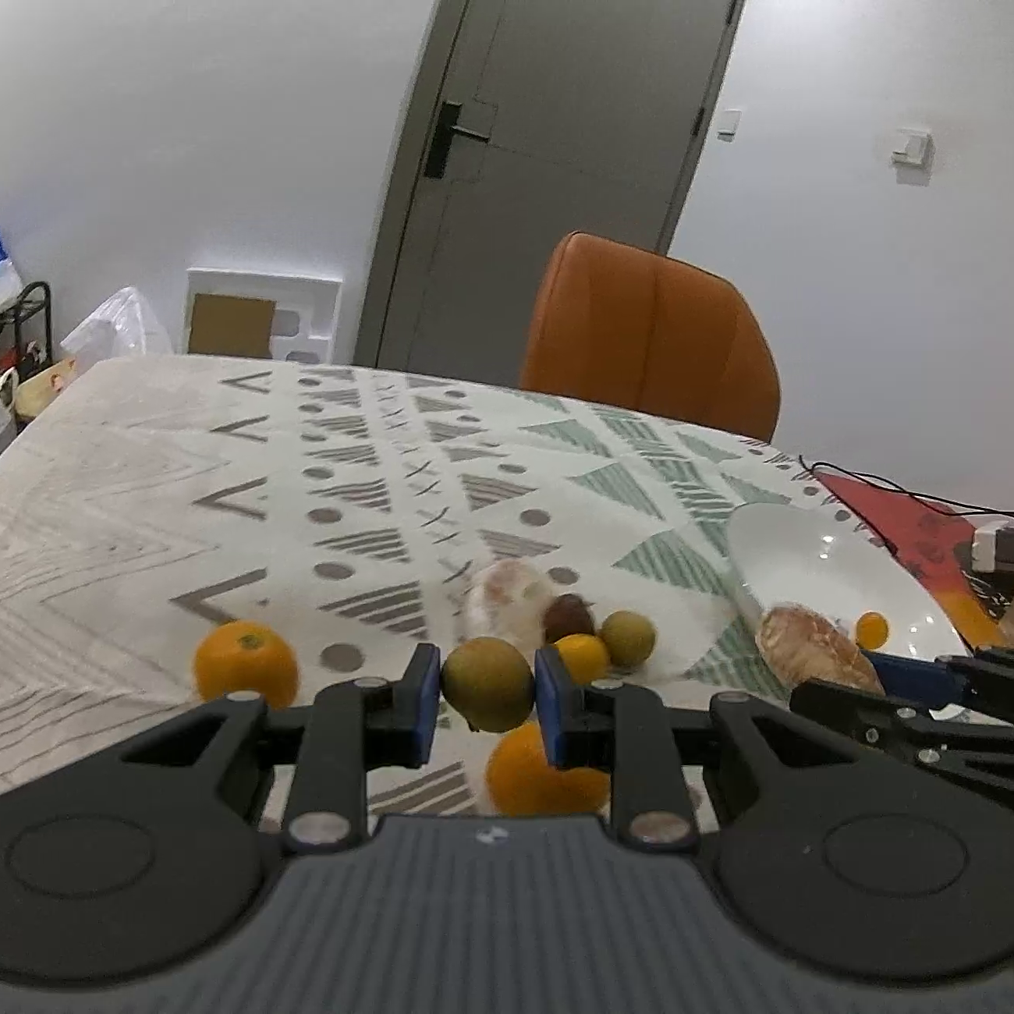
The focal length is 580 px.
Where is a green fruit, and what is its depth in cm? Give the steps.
Location: (628, 636)
Opposite edges: (616, 611), (643, 664)
Apparent size = sqrt((643 - 616)**2 + (664 - 611)**2) = 59 px
Actual size ~ 2.9 cm
Distance from the camera = focal length * actual size / apparent size = 580 * 2.9 / 59 = 28.5 cm
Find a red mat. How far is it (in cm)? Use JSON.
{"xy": [903, 527], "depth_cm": 58.1}
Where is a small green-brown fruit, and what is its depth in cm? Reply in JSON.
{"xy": [487, 683], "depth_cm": 12.8}
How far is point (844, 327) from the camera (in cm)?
104.6
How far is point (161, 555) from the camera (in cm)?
24.5
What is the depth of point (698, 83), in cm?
136.1
